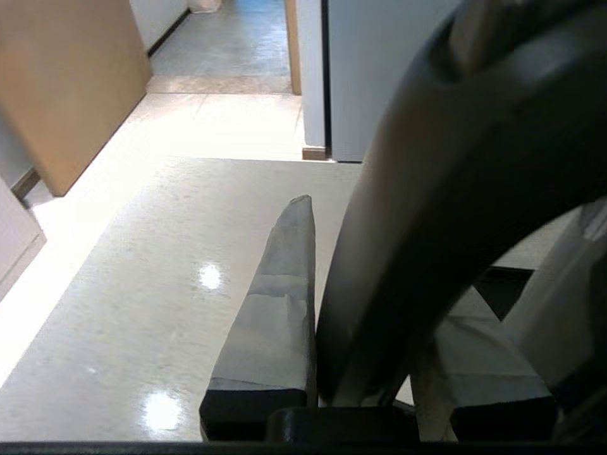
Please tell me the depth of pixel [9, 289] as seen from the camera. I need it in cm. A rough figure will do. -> It's about 158 centimetres away.
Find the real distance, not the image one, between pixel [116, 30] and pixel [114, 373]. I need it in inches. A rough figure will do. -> They're about 100 inches apart.
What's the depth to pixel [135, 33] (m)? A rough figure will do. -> Estimated at 2.59 metres.
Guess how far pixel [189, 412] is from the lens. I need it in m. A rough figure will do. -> The depth is 0.35 metres.
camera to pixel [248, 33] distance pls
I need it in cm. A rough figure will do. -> Somewhere near 329 centimetres.
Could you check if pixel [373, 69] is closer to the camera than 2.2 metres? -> Yes.
